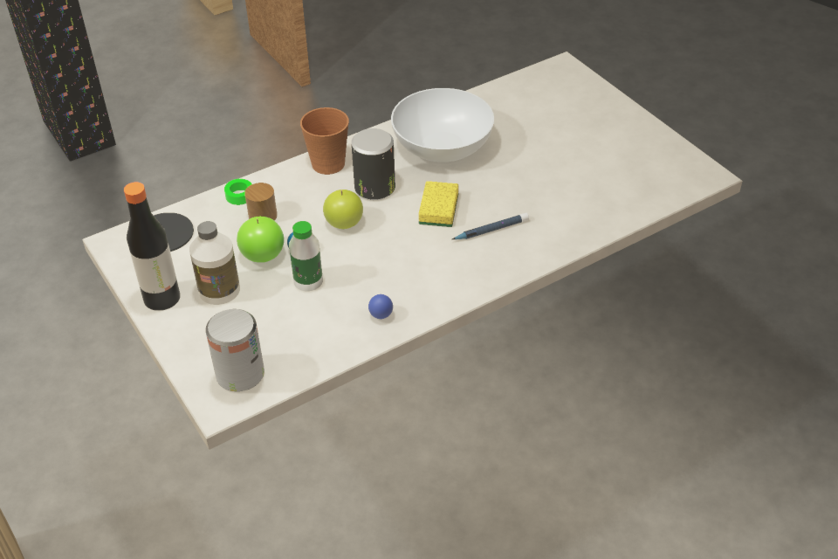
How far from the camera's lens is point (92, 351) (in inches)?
103.45

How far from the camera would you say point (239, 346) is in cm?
155.7

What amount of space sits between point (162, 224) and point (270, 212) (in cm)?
19.1

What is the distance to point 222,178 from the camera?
10.154 ft

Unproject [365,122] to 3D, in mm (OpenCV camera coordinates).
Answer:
(-163, -474, 3277)

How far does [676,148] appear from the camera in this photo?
2037 millimetres

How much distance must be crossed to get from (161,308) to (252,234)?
0.190 meters

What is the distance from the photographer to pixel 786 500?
7.541 feet

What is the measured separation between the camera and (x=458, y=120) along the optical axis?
2.082 metres

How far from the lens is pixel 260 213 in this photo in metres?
1.877

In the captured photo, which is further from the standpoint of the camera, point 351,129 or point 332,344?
point 351,129

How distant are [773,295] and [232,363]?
1.643 m

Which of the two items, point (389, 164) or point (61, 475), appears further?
point (61, 475)

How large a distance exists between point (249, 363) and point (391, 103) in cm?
188.4

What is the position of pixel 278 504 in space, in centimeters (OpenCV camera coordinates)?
(-30.1, 47.9, 230.8)

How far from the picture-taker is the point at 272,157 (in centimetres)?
316.1

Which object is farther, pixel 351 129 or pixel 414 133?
pixel 351 129
